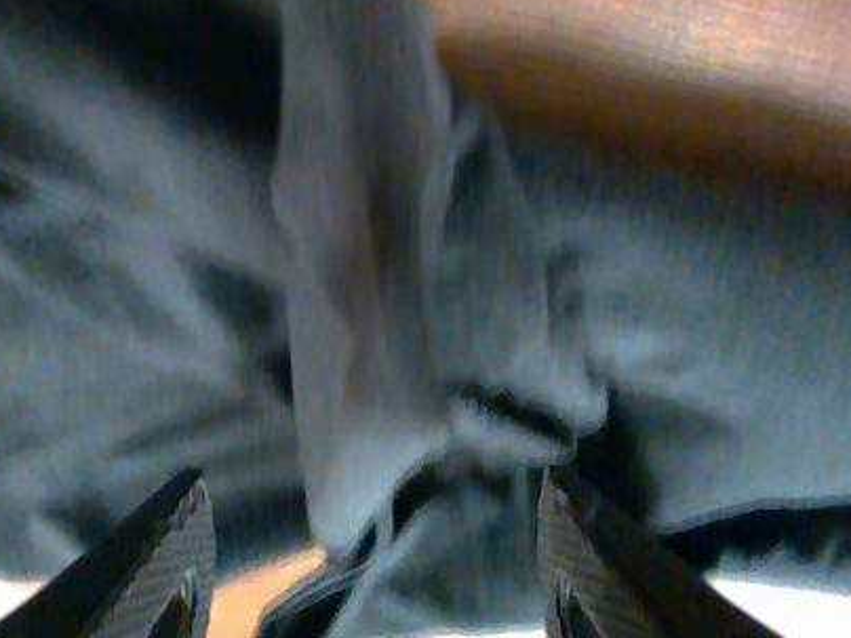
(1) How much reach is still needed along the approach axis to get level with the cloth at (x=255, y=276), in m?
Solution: approximately 0.071 metres
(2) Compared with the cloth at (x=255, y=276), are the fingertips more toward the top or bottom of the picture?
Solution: bottom
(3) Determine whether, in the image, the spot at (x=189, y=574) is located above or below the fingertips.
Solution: below
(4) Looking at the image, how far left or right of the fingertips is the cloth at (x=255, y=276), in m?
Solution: left: 0.029 metres
